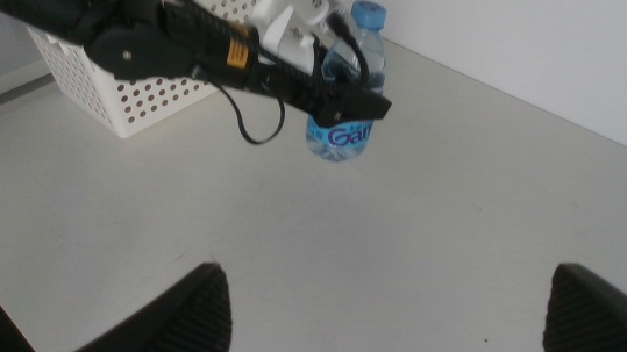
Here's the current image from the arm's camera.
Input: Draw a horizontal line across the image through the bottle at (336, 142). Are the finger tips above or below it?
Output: below
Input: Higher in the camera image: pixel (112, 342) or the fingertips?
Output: the fingertips
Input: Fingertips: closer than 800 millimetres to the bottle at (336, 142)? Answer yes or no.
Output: yes
